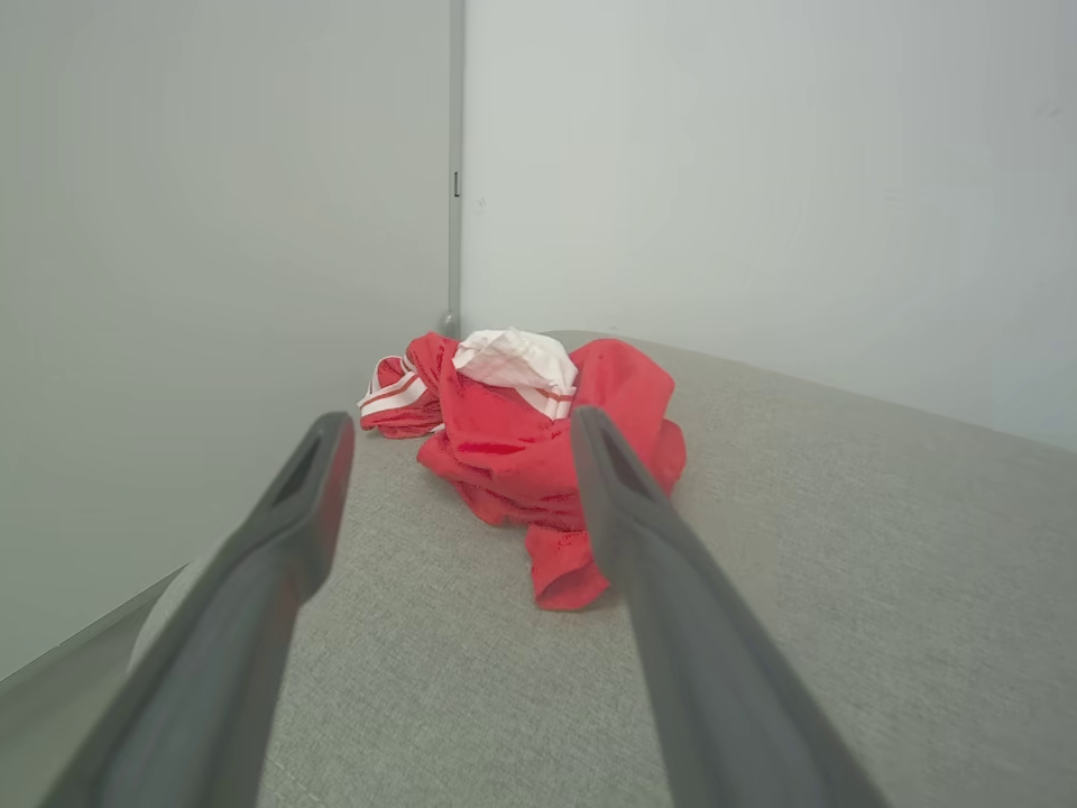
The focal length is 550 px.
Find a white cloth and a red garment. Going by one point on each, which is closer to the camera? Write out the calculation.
White cloth: pixel (517, 360), depth ≈ 33.6 cm
Red garment: pixel (497, 450), depth ≈ 29.8 cm
Depths: 29.8 < 33.6
Closer to the camera: red garment
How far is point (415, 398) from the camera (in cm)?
39.5
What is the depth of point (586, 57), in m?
0.684
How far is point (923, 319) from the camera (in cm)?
59.4
